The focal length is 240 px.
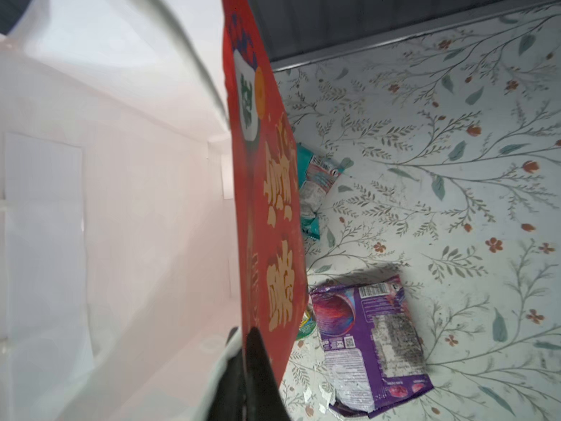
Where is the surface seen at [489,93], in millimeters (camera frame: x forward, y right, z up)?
(386, 295, 156)

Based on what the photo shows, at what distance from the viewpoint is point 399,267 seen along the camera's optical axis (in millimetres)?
372

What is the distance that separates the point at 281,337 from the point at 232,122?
115 mm

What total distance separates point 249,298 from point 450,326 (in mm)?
359

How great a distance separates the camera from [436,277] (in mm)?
357

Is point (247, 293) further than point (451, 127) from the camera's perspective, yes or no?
No

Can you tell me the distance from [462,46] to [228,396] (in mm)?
537

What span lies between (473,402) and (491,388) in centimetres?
2.4

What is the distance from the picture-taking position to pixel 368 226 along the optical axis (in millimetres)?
392

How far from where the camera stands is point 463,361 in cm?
33.2

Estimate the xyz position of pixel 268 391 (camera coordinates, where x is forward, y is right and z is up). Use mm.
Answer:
(64, -4, -44)

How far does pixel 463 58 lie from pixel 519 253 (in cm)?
27.4

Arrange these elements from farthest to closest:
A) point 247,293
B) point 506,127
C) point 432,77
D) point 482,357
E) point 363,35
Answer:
point 363,35
point 432,77
point 506,127
point 482,357
point 247,293

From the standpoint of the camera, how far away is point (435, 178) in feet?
1.251

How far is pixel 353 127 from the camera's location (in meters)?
0.431

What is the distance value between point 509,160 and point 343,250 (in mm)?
238

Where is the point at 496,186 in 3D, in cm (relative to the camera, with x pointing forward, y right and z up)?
(36.1, 28.1, 3.0)

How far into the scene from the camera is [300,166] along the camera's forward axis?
400mm

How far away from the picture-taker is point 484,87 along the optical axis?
390mm

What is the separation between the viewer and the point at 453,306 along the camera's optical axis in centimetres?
34.6

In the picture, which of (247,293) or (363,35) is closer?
(247,293)

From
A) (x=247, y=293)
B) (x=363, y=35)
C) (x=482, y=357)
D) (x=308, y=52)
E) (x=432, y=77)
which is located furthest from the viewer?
(x=308, y=52)
